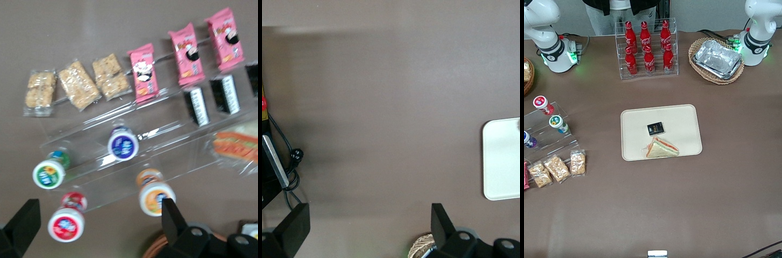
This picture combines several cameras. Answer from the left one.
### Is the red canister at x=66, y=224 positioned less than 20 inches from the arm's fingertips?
yes

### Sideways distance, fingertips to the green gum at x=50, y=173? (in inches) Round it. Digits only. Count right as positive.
-5

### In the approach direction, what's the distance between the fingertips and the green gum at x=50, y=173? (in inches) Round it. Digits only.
9

